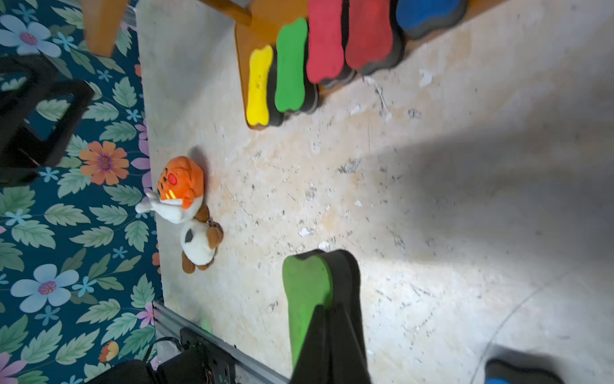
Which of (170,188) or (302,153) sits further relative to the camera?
(170,188)

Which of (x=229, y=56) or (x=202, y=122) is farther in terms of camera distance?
(x=202, y=122)

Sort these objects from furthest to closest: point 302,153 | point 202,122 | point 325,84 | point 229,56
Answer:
point 202,122, point 229,56, point 302,153, point 325,84

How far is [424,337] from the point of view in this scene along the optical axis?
0.538 feet

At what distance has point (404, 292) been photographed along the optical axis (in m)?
0.172

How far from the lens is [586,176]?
104 mm

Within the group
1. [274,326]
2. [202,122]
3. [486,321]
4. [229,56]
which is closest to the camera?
[486,321]

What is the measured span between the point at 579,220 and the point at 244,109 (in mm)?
306

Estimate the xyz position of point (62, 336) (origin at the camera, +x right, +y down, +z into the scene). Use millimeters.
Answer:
(-535, 295, 542)

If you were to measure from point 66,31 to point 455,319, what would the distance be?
0.935 m

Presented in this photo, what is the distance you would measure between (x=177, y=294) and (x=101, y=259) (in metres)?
0.236

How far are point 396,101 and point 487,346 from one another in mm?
167

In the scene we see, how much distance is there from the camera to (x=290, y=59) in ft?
0.650

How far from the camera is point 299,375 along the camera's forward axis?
0.061 metres

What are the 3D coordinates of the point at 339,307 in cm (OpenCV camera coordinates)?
(1.3, 4.2, 8.8)

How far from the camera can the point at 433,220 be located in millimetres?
154

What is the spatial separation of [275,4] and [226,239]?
0.966 feet

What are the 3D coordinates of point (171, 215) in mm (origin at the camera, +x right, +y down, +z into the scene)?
(-201, 32, 352)

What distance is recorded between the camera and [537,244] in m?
0.118

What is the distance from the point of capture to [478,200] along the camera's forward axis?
0.445 feet

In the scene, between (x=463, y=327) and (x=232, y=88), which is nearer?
(x=463, y=327)

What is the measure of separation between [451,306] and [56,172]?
0.795m

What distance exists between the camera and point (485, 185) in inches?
5.22
